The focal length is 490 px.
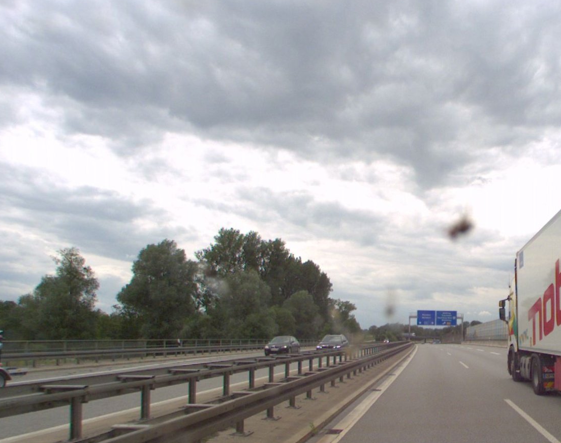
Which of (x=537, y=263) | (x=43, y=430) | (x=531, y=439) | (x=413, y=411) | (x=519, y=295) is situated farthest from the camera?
(x=519, y=295)

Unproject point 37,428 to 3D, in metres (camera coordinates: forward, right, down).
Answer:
(8.02, -3.42, 3.01)

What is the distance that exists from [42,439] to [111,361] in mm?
24267

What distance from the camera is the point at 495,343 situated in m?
66.5

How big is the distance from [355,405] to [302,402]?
51.6 inches

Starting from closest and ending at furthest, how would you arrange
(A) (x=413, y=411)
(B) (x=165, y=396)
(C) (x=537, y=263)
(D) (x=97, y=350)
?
(A) (x=413, y=411) → (C) (x=537, y=263) → (B) (x=165, y=396) → (D) (x=97, y=350)

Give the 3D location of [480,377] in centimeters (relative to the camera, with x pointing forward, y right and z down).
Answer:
(1661, 723, 551)

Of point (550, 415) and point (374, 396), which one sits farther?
point (374, 396)

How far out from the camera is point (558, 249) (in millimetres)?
8766

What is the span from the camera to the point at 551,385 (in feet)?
30.3

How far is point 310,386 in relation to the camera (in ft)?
31.4

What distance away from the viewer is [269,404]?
7266 mm

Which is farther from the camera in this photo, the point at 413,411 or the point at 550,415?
the point at 413,411

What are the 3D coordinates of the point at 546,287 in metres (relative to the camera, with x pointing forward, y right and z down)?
(9.77, 5.71, 1.24)

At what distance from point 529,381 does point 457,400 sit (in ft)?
10.9

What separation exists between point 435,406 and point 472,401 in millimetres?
1129

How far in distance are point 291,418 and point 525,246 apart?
7793mm

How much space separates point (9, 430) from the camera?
786 centimetres

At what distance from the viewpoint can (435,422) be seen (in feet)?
26.4

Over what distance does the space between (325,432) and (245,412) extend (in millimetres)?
2182

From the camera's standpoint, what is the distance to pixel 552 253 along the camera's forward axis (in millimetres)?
9304

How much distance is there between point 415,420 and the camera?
8339 mm

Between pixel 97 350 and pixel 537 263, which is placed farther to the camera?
pixel 97 350
